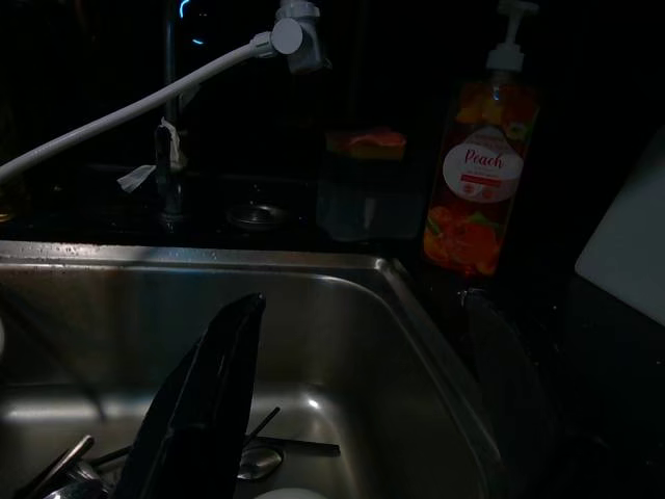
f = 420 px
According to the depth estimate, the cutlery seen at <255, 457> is 0.496 meters from the camera.
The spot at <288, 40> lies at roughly 0.365 meters from the camera.
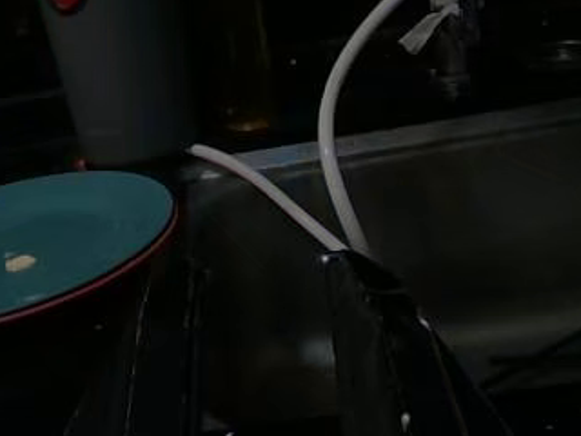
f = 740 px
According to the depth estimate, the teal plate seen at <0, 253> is 0.497 meters from the camera.
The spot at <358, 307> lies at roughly 0.092 meters from the camera.
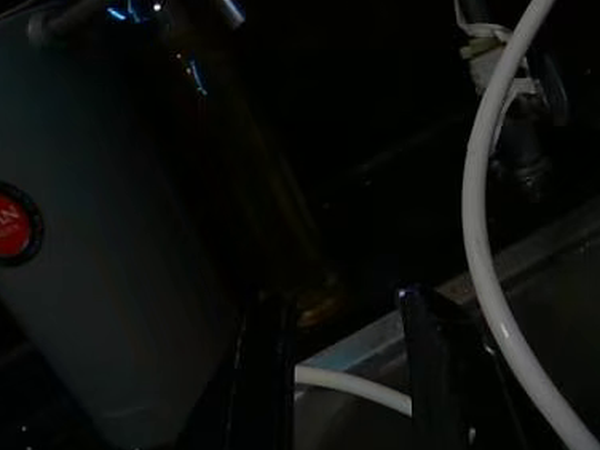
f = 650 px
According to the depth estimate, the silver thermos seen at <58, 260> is 0.339 meters from the camera.
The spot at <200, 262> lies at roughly 0.389 meters from the camera.
